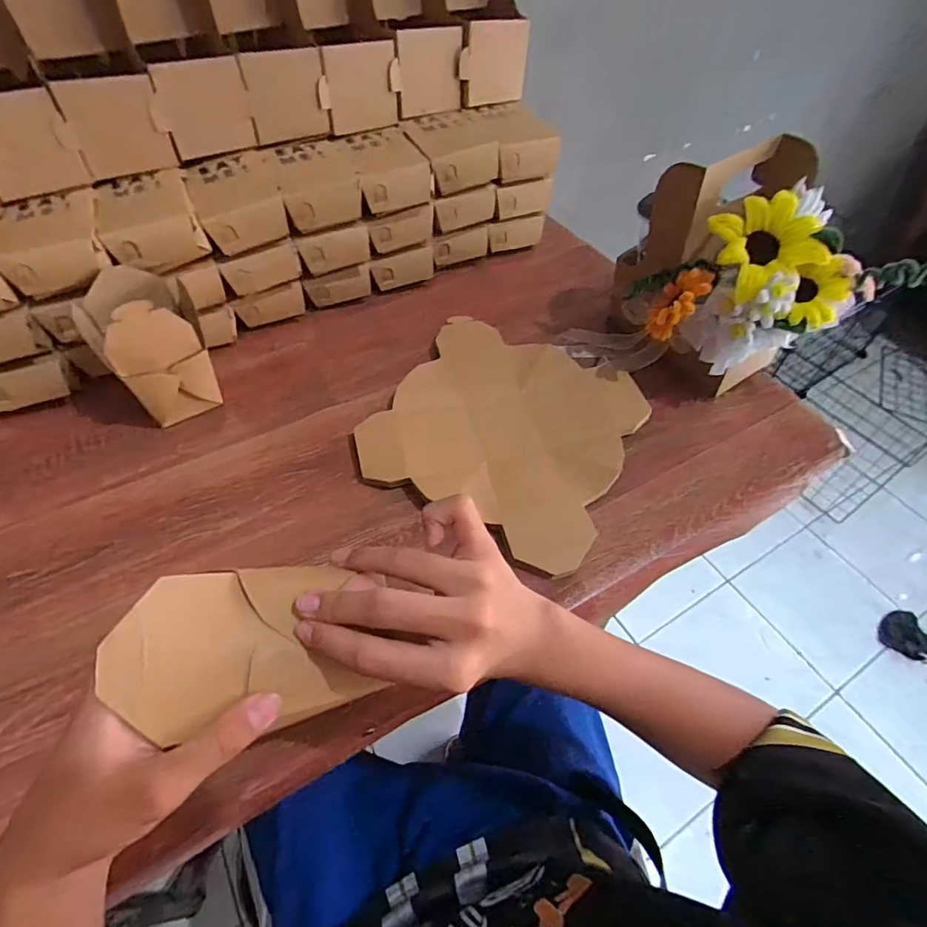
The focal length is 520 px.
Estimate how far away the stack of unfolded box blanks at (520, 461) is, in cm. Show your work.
Endpoints: (353, 429), (596, 537)
Actual size ≈ 28.1 cm
Size in the image = √((596 - 353)² + (537 - 429)²) = 266 px
Distance = focal length · actual size / size in the image = 520 · 28.1 / 266 = 54.9 cm
